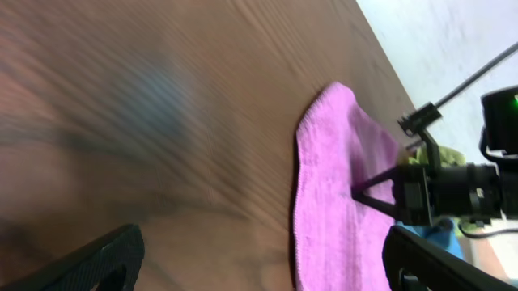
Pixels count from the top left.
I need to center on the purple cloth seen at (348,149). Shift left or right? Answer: right
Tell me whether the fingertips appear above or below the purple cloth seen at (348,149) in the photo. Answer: below
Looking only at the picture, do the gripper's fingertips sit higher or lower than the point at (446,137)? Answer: lower
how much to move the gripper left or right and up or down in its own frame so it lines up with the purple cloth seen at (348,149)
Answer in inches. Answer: 5.0 in to the right, 4.0 in down
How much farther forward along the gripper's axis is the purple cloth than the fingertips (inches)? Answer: 10.7 in
